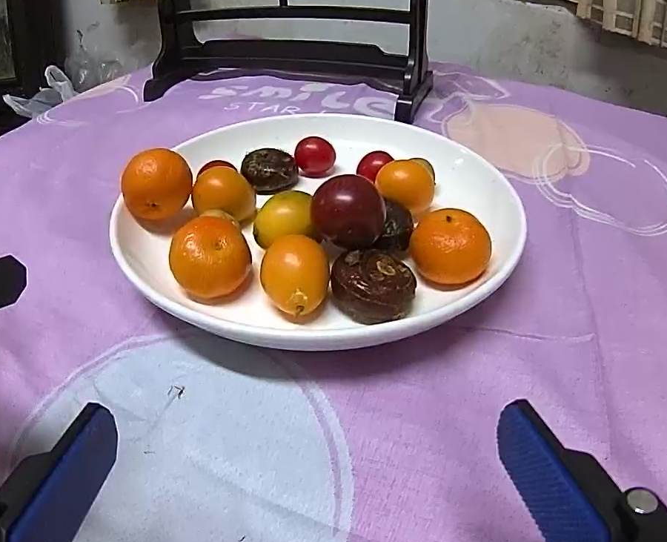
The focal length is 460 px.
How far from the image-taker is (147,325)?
231mm

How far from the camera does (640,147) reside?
40.7 cm

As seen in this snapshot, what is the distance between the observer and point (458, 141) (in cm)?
41.7

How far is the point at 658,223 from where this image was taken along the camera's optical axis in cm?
30.2

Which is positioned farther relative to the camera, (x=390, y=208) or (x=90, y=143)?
(x=90, y=143)

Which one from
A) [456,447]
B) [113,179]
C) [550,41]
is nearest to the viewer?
[456,447]

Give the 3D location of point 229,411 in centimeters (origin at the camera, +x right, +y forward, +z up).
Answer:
(-4.6, 19.2, -6.2)

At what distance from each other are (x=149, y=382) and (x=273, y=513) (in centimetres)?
9.0

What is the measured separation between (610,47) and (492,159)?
0.81 meters

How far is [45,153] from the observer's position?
0.40m

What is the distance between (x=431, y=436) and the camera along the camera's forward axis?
0.596ft

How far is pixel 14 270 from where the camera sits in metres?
0.13

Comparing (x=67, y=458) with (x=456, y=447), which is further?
(x=456, y=447)

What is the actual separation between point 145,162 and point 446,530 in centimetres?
24.8

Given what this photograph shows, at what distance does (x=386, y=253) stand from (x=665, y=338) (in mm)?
177

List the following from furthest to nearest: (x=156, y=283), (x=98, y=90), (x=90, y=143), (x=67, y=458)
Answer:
(x=98, y=90), (x=90, y=143), (x=156, y=283), (x=67, y=458)

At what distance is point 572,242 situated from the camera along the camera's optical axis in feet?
0.94

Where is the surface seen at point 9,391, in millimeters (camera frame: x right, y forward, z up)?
(-168, 188, -63)

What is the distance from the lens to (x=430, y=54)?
1.05m

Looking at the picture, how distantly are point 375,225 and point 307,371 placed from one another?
7.9 centimetres

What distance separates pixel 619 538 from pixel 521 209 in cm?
22.6

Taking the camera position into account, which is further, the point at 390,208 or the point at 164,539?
the point at 390,208

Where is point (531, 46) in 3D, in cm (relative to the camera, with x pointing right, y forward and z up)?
(48.2, 93.2, 54.0)
